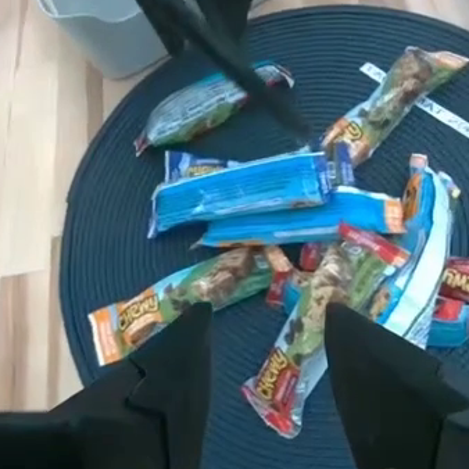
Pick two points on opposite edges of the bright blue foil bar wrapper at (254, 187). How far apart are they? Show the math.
Real size: about 12.3 cm
Edges: (153, 207), (328, 174)
Apparent size = sqrt((328 - 153)^2 + (207 - 174)^2) = 178 px
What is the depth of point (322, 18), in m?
0.363
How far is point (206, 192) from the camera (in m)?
0.298
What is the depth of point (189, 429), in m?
0.077
